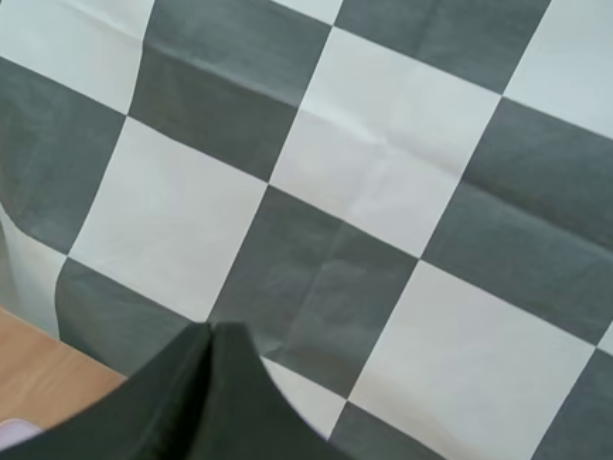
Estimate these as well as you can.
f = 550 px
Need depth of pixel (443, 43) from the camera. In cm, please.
45.0 centimetres.
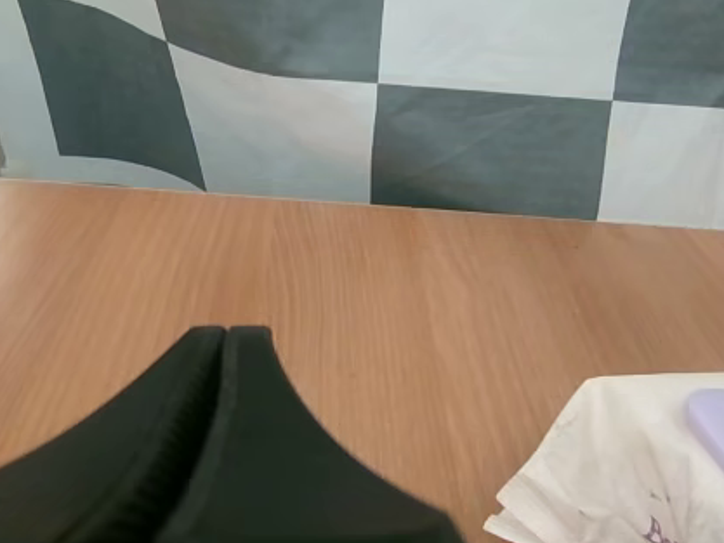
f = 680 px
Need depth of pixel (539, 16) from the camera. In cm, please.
42.5 centimetres.
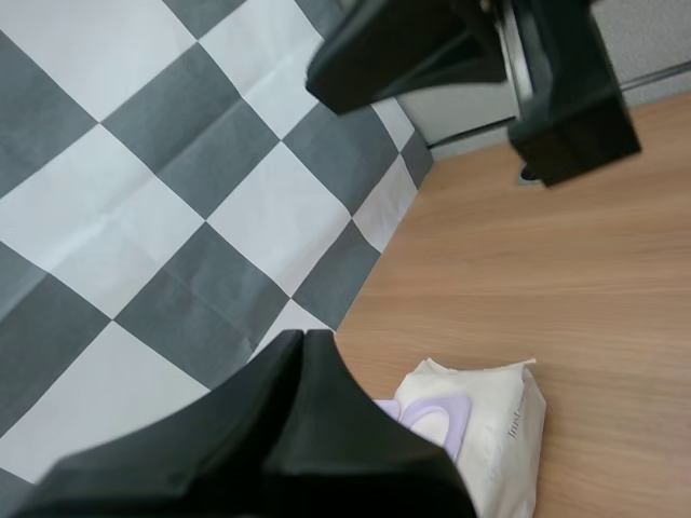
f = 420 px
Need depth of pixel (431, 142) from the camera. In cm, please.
77.6 centimetres.
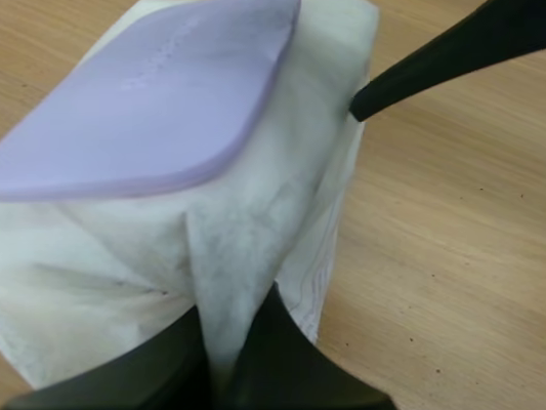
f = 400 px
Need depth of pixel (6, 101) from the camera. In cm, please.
22.4 centimetres.
